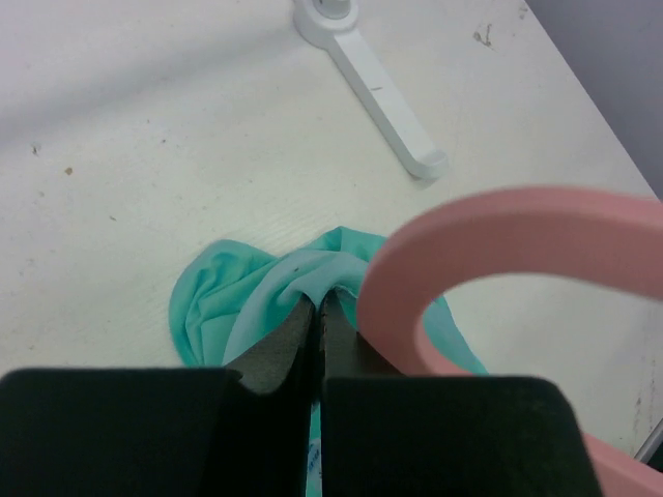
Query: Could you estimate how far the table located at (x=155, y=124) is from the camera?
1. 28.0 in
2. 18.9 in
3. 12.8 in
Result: 3. 12.8 in
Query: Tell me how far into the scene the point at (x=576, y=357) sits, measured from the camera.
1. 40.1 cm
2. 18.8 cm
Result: 1. 40.1 cm
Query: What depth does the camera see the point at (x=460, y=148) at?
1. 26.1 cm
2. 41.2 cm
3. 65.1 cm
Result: 2. 41.2 cm
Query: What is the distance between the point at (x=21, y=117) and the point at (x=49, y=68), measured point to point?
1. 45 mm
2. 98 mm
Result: 1. 45 mm
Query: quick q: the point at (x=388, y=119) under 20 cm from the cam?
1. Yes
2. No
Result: 2. No
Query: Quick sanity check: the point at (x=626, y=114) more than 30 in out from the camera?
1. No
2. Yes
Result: 1. No
